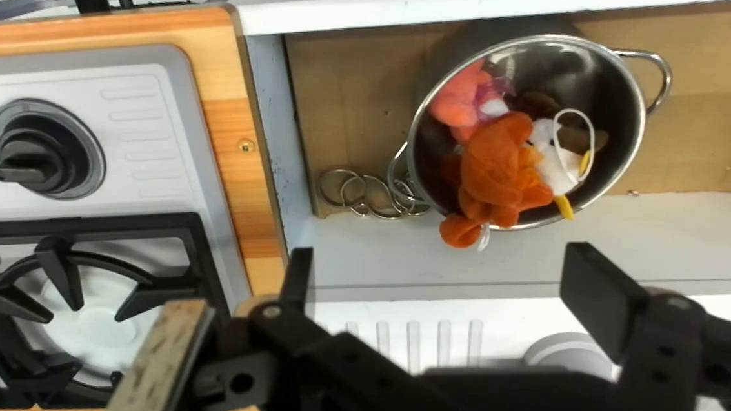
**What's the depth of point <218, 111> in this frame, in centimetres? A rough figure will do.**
21 centimetres

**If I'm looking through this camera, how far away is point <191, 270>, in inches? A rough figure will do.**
9 inches

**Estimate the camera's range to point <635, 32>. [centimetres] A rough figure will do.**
27 centimetres

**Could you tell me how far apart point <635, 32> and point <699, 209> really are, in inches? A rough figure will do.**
5 inches

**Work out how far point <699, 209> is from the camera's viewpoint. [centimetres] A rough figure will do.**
32 centimetres

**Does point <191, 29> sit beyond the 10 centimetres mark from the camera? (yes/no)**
Yes

